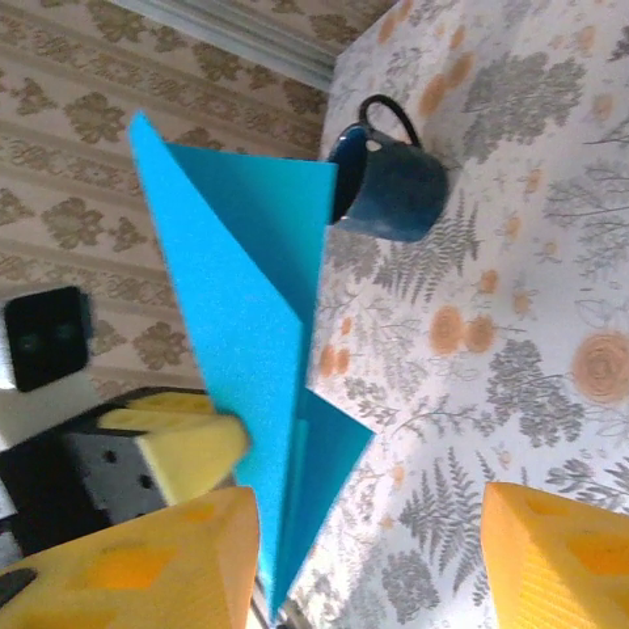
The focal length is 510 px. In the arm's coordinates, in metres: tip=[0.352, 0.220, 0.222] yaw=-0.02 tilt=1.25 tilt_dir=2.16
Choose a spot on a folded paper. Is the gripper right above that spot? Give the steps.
Folded paper: pixel (249, 302)
Going straight down, the gripper lands: right of the image
Gap right in the image ≈ -0.084 m
Gap up in the image ≈ 0.080 m
Image right, in the arm's axes = (cos(yaw), sin(yaw)) = (cos(-0.02), sin(-0.02)) = (1.000, -0.020)
Image up, in the arm's axes = (-sin(yaw), cos(yaw)) = (0.020, 1.000)
Move = gap right × image right + gap up × image up = -0.084 × (1.000, -0.020) + 0.080 × (0.020, 1.000) = (-0.082, 0.082) m
Goal = tip + move = (0.352, 0.220) + (-0.082, 0.082) = (0.270, 0.302) m
Distance to move = √((-0.082)² + 0.082²) = 0.116 m
Lined up (within 0.02 m)? 0.116 ≥ 0.02, so no
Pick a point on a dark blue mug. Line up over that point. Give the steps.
Dark blue mug: pixel (391, 184)
Going straight down, the gripper lands: right of the image
Gap right in the image ≈ -0.184 m
Gap up in the image ≈ 0.266 m
Image right, in the arm's axes = (cos(yaw), sin(yaw)) = (cos(-0.02), sin(-0.02)) = (1.000, -0.020)
Image up, in the arm's axes = (-sin(yaw), cos(yaw)) = (0.020, 1.000)
Move = gap right × image right + gap up × image up = -0.184 × (1.000, -0.020) + 0.266 × (0.020, 1.000) = (-0.179, 0.270) m
Goal = tip + move = (0.352, 0.220) + (-0.179, 0.270) = (0.173, 0.490) m
Distance to move = √((-0.179)² + 0.270²) = 0.324 m
Lined up before the move (within 0.02 m)? 0.324 ≥ 0.02, so no
